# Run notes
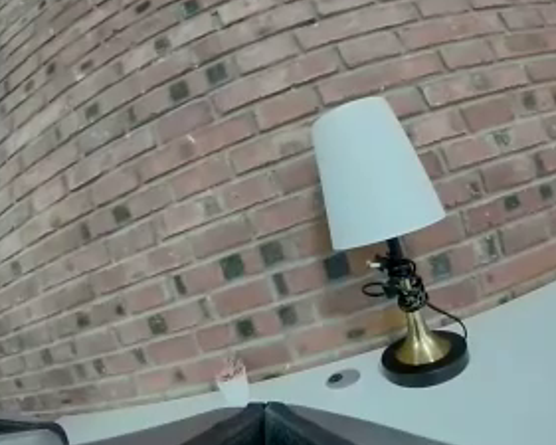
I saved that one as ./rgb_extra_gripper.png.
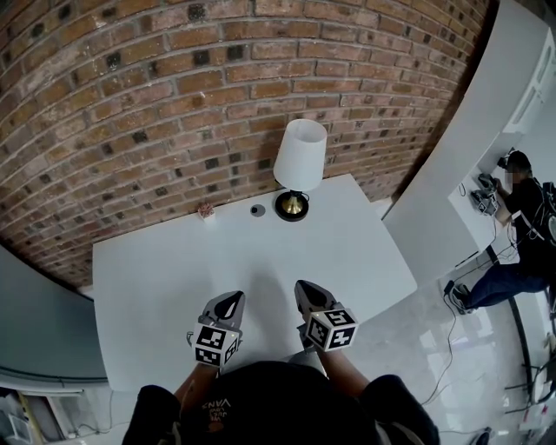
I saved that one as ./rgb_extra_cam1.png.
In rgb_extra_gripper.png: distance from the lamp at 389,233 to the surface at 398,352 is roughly 20 cm
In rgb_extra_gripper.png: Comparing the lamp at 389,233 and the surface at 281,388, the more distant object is the surface at 281,388.
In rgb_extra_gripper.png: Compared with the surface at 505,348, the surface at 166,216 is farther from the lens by 19 cm.
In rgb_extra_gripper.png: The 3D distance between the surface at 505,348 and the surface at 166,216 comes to 61 cm.
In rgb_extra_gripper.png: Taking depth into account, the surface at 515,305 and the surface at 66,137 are 97 cm apart.
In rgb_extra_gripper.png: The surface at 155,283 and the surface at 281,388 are 31 cm apart.
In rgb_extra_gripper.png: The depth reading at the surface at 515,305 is 45 cm.
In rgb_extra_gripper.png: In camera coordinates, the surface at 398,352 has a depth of 41 cm.
